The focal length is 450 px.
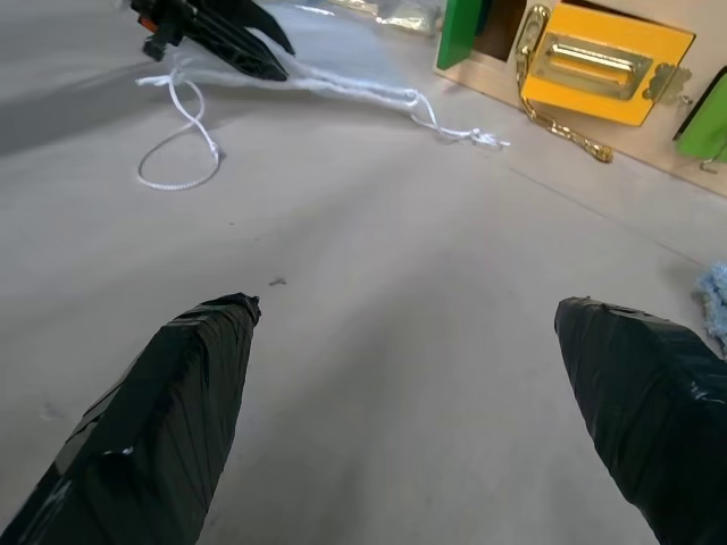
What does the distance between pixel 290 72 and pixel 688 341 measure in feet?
1.119

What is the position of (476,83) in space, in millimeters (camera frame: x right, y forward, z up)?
(114, 434, 185)

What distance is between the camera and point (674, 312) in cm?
24.4

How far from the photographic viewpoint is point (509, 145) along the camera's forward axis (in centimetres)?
36.7

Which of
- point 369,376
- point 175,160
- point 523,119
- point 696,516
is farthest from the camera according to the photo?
point 523,119

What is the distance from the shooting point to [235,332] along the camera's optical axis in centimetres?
8.8

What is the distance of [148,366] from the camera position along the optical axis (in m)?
0.065

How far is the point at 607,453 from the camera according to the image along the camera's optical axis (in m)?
0.079

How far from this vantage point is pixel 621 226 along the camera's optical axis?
0.995 ft

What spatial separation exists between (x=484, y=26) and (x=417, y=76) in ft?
0.242

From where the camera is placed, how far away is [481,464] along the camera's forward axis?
16.4 centimetres

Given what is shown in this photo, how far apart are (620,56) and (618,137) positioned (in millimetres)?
69

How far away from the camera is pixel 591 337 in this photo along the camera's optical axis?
0.086 metres

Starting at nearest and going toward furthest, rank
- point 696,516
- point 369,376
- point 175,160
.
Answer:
point 696,516, point 369,376, point 175,160

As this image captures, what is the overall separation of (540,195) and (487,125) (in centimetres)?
10.4

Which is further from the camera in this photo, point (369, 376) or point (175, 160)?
point (175, 160)

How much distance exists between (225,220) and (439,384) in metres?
0.144

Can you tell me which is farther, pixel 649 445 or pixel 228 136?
pixel 228 136

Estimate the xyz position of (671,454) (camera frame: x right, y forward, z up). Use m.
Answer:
(0.044, 0.063, -0.026)

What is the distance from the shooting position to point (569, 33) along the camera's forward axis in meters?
0.341

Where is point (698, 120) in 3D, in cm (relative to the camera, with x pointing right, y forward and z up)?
(25.3, 33.2, 11.4)

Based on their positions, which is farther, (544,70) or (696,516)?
(544,70)

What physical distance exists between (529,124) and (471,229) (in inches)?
7.37
